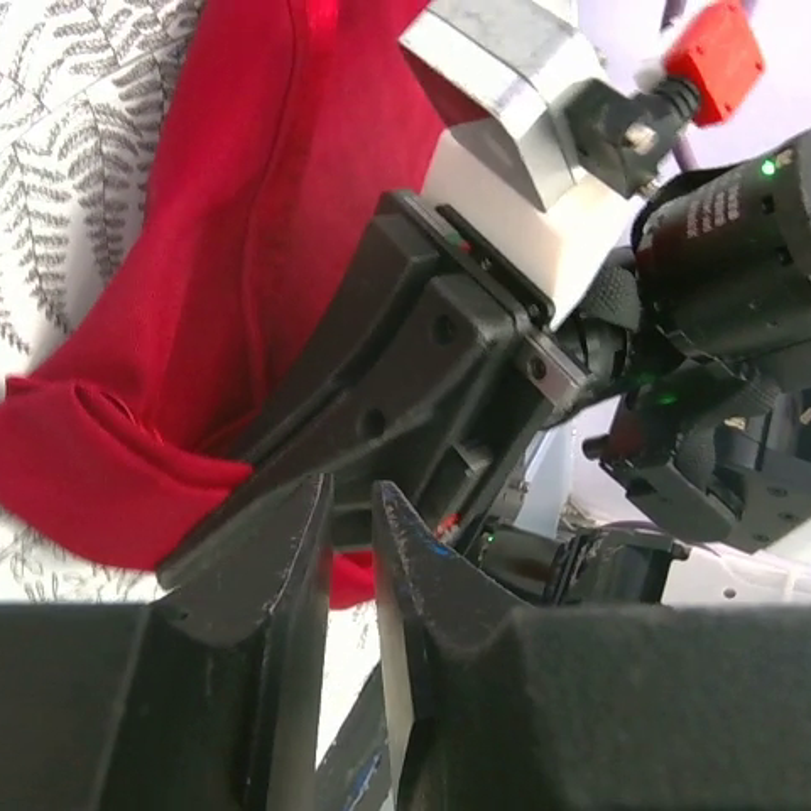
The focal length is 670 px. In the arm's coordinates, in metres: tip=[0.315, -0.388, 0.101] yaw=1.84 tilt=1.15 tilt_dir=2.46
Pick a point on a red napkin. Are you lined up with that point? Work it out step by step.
Red napkin: at (299, 117)
Where the gripper would land, going straight down: (108, 433)
Offset right in the picture: about 0.063 m
Offset up in the picture: about 0.086 m
Picture right, in the arm's axes = (cos(yaw), sin(yaw)) = (cos(1.84), sin(1.84)) = (-0.266, 0.964)
Picture up, in the arm's axes = (-sin(yaw), cos(yaw)) = (-0.964, -0.266)
Move = offset right * picture right + offset up * picture up = 0.063 * (-0.266, 0.964) + 0.086 * (-0.964, -0.266) = (-0.100, 0.038) m
Target = tip + move = (0.315, -0.388) + (-0.100, 0.038) = (0.215, -0.350) m
Distance to move = sqrt((-0.100)^2 + 0.038^2) = 0.107 m
Lined up (within 0.02 m)? 0.107 >= 0.02, so no
